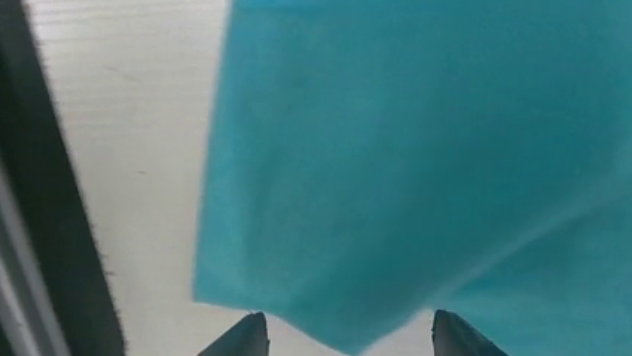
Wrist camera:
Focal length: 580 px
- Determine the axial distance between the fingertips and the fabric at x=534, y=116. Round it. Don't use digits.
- Five centimetres
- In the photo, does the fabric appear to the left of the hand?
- No
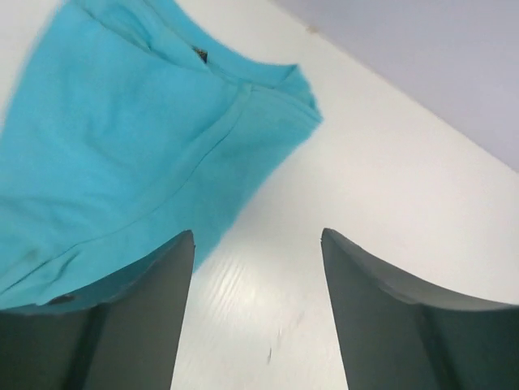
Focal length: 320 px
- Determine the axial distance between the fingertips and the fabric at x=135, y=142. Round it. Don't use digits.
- Twelve centimetres
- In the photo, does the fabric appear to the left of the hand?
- Yes
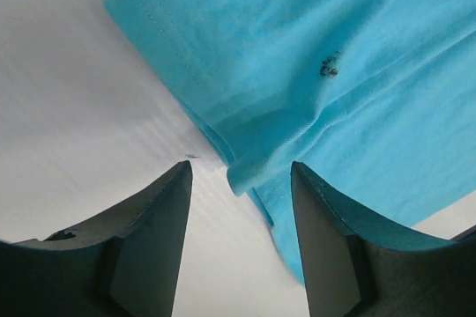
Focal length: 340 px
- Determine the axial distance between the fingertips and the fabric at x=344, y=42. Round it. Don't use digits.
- Five centimetres
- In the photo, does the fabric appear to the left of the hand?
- No
